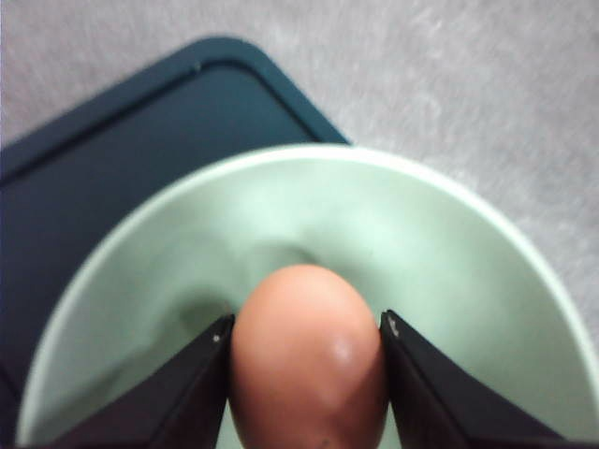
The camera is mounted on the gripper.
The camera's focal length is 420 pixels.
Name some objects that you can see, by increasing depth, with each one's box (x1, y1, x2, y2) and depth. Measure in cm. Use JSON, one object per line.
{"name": "light green bowl", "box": [18, 145, 599, 444], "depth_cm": 14.0}
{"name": "black plastic tray", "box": [0, 37, 347, 442], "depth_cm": 17.1}

